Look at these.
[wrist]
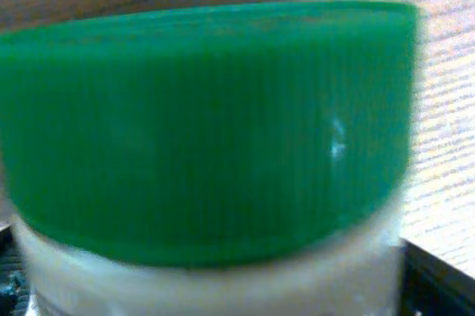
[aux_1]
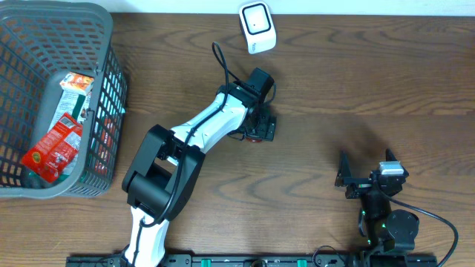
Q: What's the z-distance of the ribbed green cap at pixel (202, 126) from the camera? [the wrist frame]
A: 8.4 centimetres
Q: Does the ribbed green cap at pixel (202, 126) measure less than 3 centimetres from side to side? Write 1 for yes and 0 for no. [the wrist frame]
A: 0
